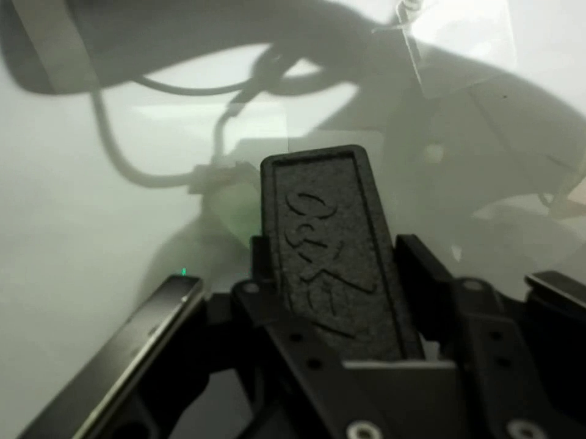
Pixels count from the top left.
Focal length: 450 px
What's the length of the vector from the point at (372, 291) to the duster seen at (320, 243)? (in centimeters) -> ~2.7 centimeters
camera to the point at (368, 242) distance pls
(in centimeters) -> ~17.1 centimeters
What is the depth value of the point at (351, 392)? (in centimeters) -> ~7.7 centimeters
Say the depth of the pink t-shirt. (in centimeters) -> I can't see the pink t-shirt here.
